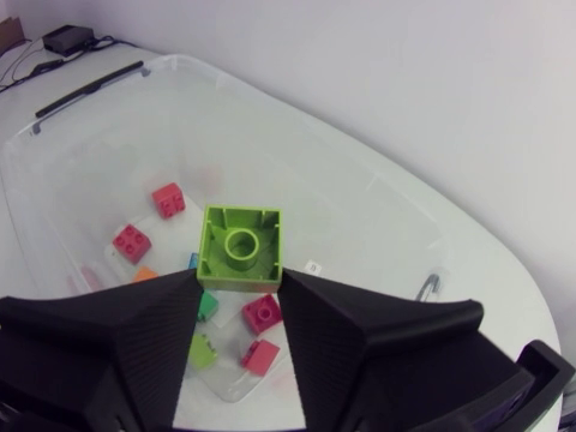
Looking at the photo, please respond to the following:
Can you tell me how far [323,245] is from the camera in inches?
8.75

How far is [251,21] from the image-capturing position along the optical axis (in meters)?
0.406

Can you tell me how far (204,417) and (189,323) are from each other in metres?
0.206

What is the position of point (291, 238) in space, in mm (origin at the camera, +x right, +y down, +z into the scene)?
(3, 20, 245)

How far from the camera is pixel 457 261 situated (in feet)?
1.227

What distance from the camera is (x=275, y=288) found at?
0.101 metres

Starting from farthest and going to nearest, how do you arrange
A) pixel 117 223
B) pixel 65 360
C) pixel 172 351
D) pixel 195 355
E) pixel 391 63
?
pixel 391 63 → pixel 117 223 → pixel 195 355 → pixel 172 351 → pixel 65 360

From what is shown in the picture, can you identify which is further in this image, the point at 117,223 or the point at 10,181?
the point at 117,223

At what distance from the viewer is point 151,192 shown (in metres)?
0.289

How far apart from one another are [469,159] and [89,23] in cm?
114.6

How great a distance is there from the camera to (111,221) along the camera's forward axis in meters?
0.288

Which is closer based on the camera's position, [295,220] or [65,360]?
[65,360]

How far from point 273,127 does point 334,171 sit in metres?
0.055

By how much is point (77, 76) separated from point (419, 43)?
729 millimetres

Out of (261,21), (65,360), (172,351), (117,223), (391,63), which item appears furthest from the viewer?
(261,21)

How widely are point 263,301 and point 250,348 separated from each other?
4.9 cm

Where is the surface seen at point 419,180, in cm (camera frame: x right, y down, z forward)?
(24.1, -6.0, 45.3)

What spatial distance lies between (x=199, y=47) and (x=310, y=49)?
0.268 metres

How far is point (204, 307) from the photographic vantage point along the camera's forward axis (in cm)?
23.4

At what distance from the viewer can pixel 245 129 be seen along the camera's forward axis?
0.208 meters

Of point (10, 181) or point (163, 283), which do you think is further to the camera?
point (10, 181)

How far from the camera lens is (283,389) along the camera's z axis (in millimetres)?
235

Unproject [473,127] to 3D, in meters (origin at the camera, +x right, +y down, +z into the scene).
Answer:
(0.306, -0.133, 0.349)
